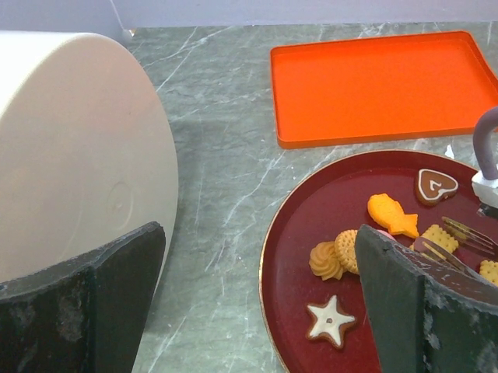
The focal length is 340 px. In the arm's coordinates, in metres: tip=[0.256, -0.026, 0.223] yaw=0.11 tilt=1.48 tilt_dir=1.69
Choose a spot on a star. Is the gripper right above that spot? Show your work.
Star: pixel (331, 322)
Going straight down, the gripper lands at: (274, 324)
Gap right in the picture ≈ 0.053 m
Gap up in the picture ≈ 0.002 m
Picture right, in the arm's axes = (cos(yaw), sin(yaw)) = (cos(0.11), sin(0.11)) = (0.994, 0.110)
Picture up, in the arm's axes = (-sin(yaw), cos(yaw)) = (-0.110, 0.994)
Move = gap right × picture right + gap up × picture up = 0.053 × (0.994, 0.110) + 0.002 × (-0.110, 0.994) = (0.052, 0.008) m
New position = tip + move = (0.256, -0.026) + (0.052, 0.008) = (0.308, -0.018) m
Distance to move = √(0.052² + 0.008²) = 0.053 m
Lined up (within 0.02 m)? 0.053 ≥ 0.02, so no
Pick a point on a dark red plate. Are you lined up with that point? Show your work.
Dark red plate: pixel (322, 210)
Going straight down, the gripper lands at: (274, 324)
Gap right in the picture ≈ 0.053 m
Gap up in the picture ≈ 0.128 m
Picture right, in the arm's axes = (cos(yaw), sin(yaw)) = (cos(0.11), sin(0.11)) = (0.994, 0.110)
Picture up, in the arm's axes = (-sin(yaw), cos(yaw)) = (-0.110, 0.994)
Move = gap right × picture right + gap up × picture up = 0.053 × (0.994, 0.110) + 0.128 × (-0.110, 0.994) = (0.039, 0.133) m
New position = tip + move = (0.256, -0.026) + (0.039, 0.133) = (0.295, 0.107) m
Distance to move = √(0.039² + 0.133²) = 0.139 m
Lined up (within 0.02 m)? 0.139 ≥ 0.02, so no
